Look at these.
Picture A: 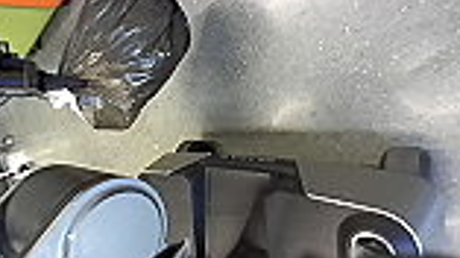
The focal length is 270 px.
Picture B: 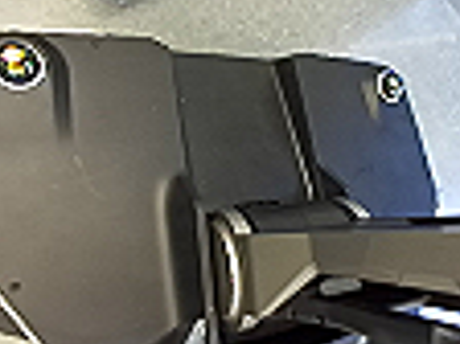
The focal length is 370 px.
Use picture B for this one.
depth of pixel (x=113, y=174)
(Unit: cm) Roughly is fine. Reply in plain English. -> Somewhere near 42 cm.
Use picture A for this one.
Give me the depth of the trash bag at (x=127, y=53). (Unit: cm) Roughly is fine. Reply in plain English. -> I'd say 55 cm.
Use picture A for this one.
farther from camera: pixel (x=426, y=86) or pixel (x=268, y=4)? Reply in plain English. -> That would be pixel (x=268, y=4).
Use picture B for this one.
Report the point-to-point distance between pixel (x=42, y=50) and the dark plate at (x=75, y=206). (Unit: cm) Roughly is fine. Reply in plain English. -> ~18 cm
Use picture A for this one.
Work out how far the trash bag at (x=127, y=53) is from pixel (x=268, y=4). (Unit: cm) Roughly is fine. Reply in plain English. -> They're about 36 cm apart.
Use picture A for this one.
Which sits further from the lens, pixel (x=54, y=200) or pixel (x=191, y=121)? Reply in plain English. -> The more distant is pixel (x=191, y=121).
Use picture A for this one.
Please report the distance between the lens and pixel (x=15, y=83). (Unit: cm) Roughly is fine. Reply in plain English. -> Looks like 50 cm.
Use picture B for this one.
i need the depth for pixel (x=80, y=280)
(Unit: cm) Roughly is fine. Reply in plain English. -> 38 cm, roughly.
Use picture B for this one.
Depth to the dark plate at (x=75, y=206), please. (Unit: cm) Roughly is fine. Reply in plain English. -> 40 cm or so.
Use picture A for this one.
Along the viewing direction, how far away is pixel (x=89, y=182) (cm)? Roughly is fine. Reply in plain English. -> About 27 cm from the camera.
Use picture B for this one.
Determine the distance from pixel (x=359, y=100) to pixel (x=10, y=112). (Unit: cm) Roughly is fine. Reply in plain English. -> Roughly 48 cm.
